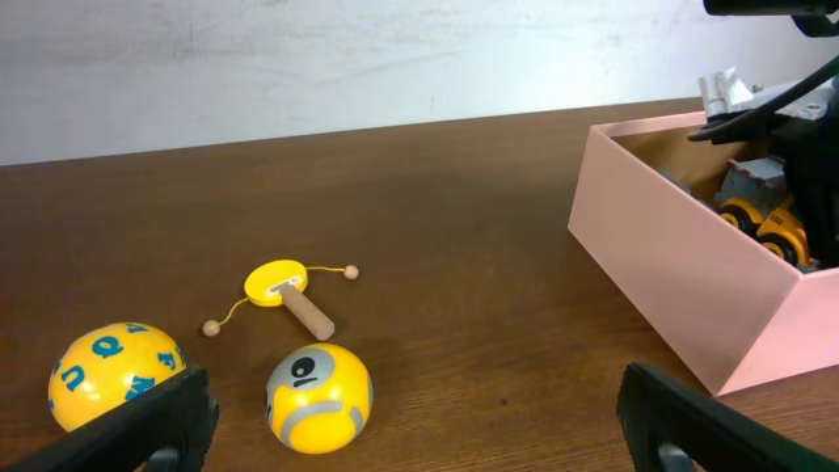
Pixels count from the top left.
Need to know: does aligning with the toy vehicle located at (753, 198) require a leftward move of the jaws? Return a boolean.
False

What lateral offset do the fingertips have to make up to be aligned with the yellow ball located at (123, 358)? I need it in centimeters.
left 15.7

Estimate how much forward motion is left before the fingertips draw even with the yellow ball located at (123, 358). I need it in centimeters. Just the number.
10.1

Along the gripper's pointing direction, would the toy vehicle located at (753, 198) lie beyond a 60 centimetres advance? Return a boolean.
False

